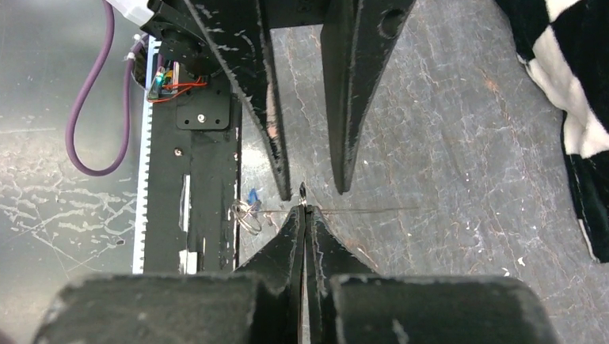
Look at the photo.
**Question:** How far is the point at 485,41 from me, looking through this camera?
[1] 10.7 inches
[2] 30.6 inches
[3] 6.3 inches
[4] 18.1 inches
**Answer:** [4] 18.1 inches

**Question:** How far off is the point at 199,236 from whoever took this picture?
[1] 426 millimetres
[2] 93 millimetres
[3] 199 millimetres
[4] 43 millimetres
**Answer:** [1] 426 millimetres

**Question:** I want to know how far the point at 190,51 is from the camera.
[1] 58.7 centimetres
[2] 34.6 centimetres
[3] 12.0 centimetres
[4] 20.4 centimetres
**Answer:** [2] 34.6 centimetres

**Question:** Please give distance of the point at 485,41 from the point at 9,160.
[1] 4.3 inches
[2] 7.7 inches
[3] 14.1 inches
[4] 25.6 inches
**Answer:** [4] 25.6 inches

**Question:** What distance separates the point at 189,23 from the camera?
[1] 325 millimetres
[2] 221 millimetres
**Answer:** [1] 325 millimetres

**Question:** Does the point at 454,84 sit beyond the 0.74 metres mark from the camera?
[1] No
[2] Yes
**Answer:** [1] No

